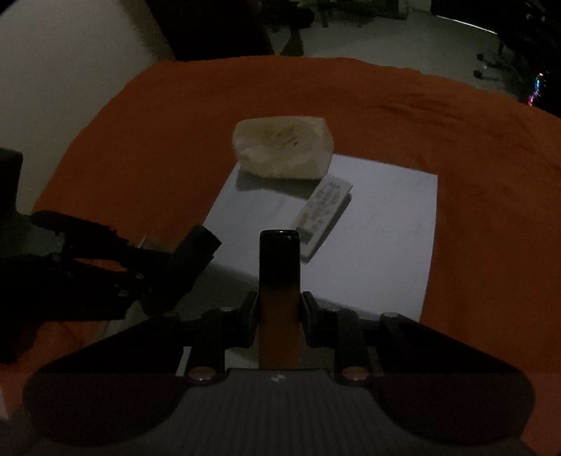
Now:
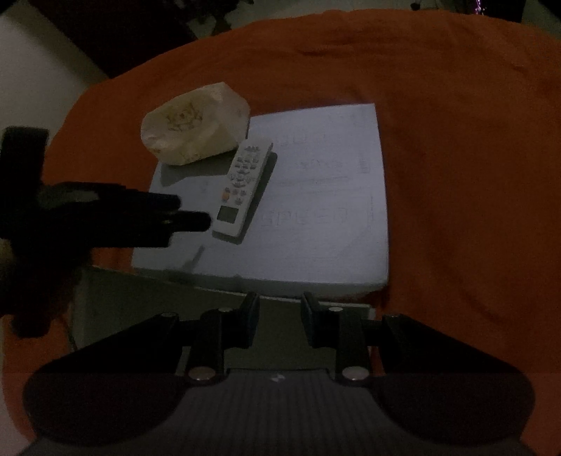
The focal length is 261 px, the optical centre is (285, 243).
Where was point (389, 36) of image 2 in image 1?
[457, 112]
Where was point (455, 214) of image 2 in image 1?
[475, 287]
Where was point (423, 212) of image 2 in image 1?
[451, 280]
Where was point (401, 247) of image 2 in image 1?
[429, 304]
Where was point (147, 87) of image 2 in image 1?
[222, 87]
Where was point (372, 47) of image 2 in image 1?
[442, 120]
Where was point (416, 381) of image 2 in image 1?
on the gripper
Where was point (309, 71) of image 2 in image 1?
[384, 128]
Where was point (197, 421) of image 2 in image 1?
on the gripper
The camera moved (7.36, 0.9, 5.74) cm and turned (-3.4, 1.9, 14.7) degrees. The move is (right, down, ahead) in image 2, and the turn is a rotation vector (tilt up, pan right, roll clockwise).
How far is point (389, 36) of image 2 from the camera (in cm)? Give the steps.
In image 1: (457, 112)
Lens distortion: too large to triangulate
Depth by eye ≈ 35.9 cm
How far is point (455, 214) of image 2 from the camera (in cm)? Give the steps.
In image 1: (475, 287)
Lens distortion: too large to triangulate
Depth by eye ≈ 25.2 cm
